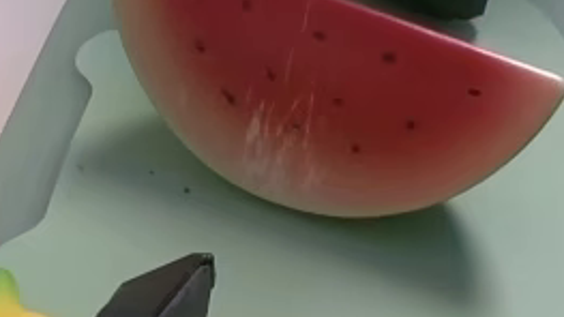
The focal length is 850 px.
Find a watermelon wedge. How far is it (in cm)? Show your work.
Location: (333, 108)
Edges: (119, 27), (496, 169)
Apparent size = sqrt((496 - 119)^2 + (169 - 27)^2) = 403 px
Real size: about 11.6 cm
Distance from the camera = focal length * real size / apparent size = 850 * 11.6 / 403 = 24.5 cm
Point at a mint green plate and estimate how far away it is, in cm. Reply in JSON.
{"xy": [515, 294], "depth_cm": 25.8}
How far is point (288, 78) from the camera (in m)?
0.239
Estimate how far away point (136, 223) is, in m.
0.255
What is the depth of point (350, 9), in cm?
22.2
